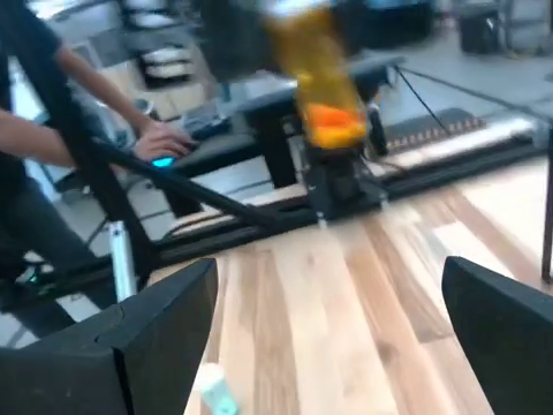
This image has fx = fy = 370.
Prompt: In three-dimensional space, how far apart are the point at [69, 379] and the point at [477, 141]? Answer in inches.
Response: 30.9 inches

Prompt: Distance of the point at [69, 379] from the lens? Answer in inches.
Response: 1.9 inches

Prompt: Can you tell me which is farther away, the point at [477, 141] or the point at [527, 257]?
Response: the point at [477, 141]

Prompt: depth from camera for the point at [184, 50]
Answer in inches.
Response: 9.0 inches

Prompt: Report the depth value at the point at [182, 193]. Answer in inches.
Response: 24.1 inches

